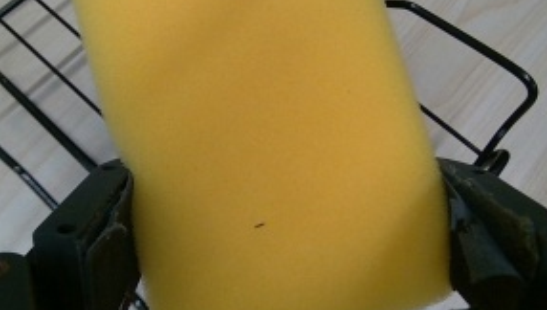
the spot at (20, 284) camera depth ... 0.06 meters
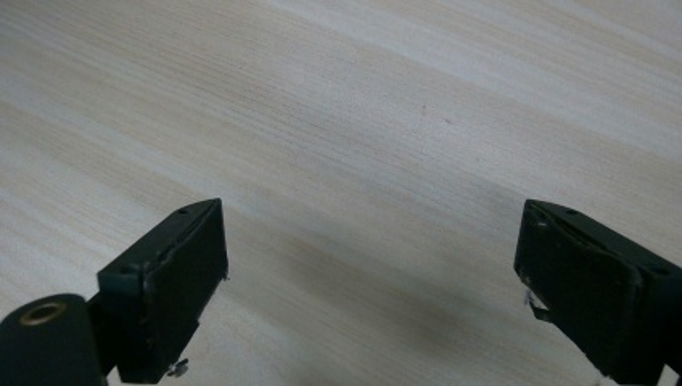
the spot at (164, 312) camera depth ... 0.06 meters
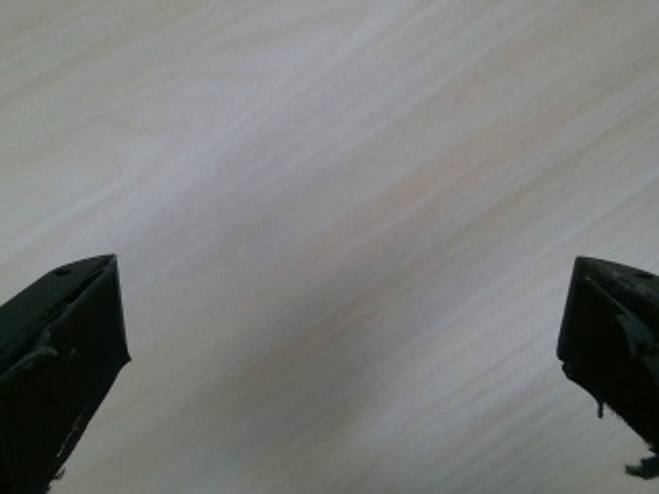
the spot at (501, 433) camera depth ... 0.17 meters
